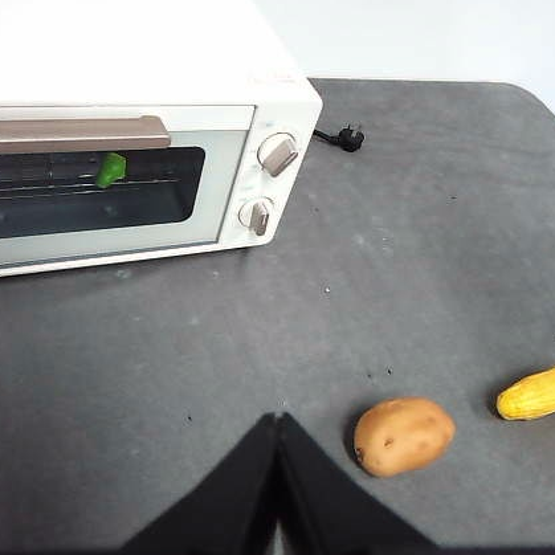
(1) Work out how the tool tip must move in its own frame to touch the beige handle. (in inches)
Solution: left by 6.5 inches, up by 1.6 inches, forward by 11.7 inches
